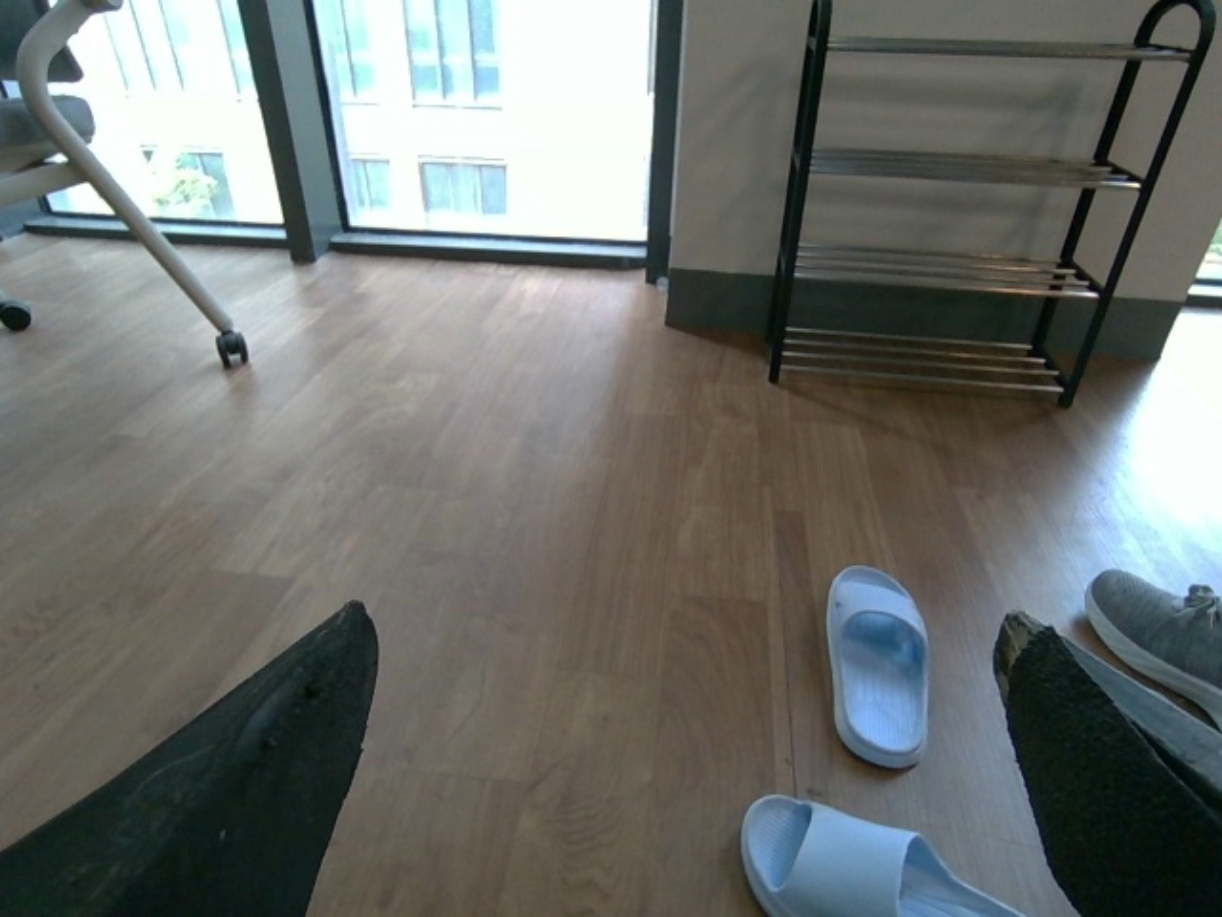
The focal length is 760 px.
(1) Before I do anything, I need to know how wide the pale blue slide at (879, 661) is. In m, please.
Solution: Around 0.085 m
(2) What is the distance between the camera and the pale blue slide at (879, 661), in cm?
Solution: Around 69.5 cm
